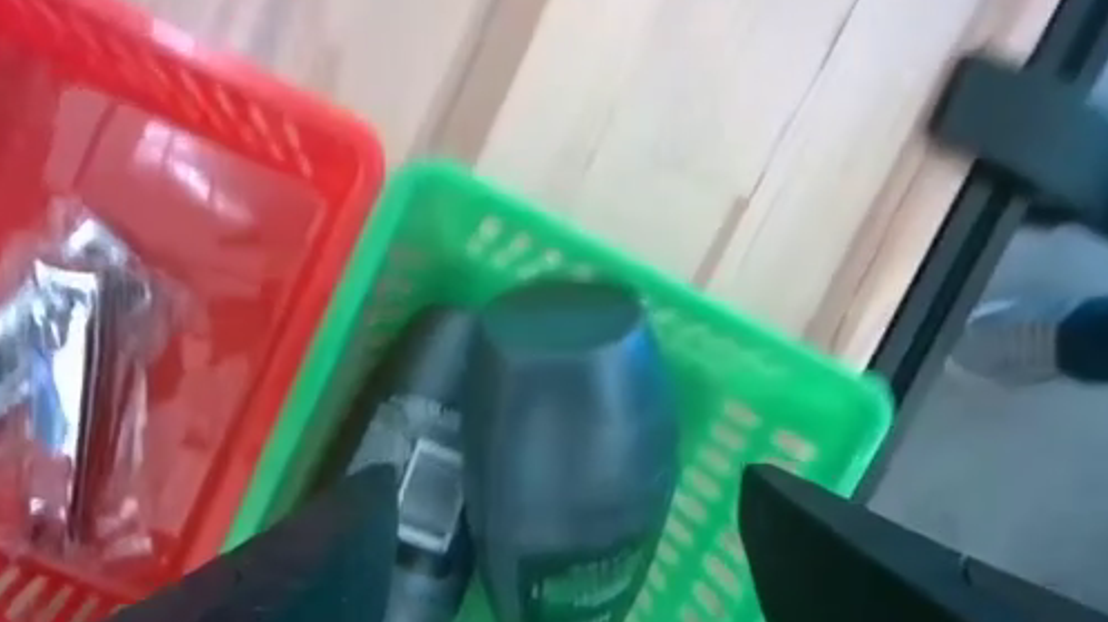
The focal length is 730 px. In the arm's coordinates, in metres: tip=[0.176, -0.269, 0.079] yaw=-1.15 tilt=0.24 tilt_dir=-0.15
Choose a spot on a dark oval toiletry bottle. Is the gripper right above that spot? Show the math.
Dark oval toiletry bottle: at (565, 467)
Spot straight below the gripper: (548, 446)
Gap right in the image ~ 0.003 m
Gap up in the image ~ -0.005 m
Image right, in the arm's axes = (cos(yaw), sin(yaw)) = (cos(-1.15), sin(-1.15)) = (0.408, -0.913)
Image up, in the arm's axes = (-sin(yaw), cos(yaw)) = (0.913, 0.408)
Move = gap right * image right + gap up * image up = 0.003 * (0.408, -0.913) + (-0.005) * (0.913, 0.408) = (-0.003, -0.005) m
New position = tip + move = (0.176, -0.269) + (-0.003, -0.005) = (0.173, -0.274) m
Length of the move = sqrt((-0.003)**2 + (-0.005)**2) = 0.006 m
Lined up (within 0.02 m)? 0.006 < 0.02, so yes
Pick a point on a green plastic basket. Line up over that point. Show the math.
Green plastic basket: at (779, 442)
Spot straight below the gripper: (548, 446)
Gap right in the image ~ 0.055 m
Gap up in the image ~ -0.006 m
Image right, in the arm's axes = (cos(yaw), sin(yaw)) = (cos(-1.15), sin(-1.15)) = (0.408, -0.913)
Image up, in the arm's axes = (-sin(yaw), cos(yaw)) = (0.913, 0.408)
Move = gap right * image right + gap up * image up = 0.055 * (0.408, -0.913) + (-0.006) * (0.913, 0.408) = (0.017, -0.053) m
New position = tip + move = (0.176, -0.269) + (0.017, -0.053) = (0.193, -0.322) m
Length of the move = sqrt(0.017**2 + (-0.053)**2) = 0.056 m
Lined up before moving (within 0.02 m)? 0.056 >= 0.02, so no
